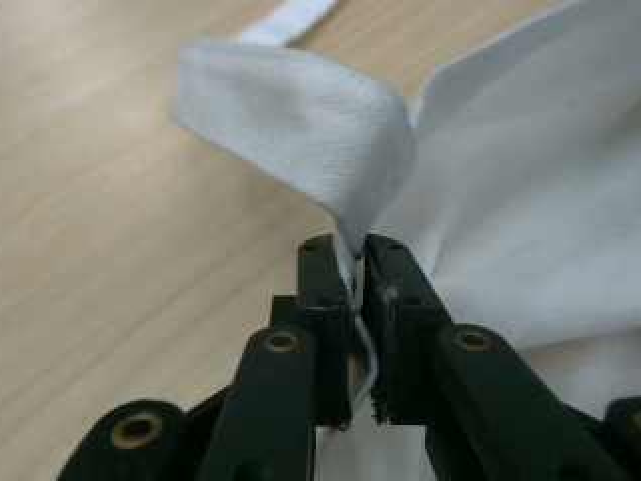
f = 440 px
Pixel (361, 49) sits 0.206 m from the camera.
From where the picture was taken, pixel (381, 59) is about 0.202 m away.
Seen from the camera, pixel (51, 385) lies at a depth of 0.149 m.
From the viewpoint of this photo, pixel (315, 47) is 0.209 m away.
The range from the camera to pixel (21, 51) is 0.236 m.
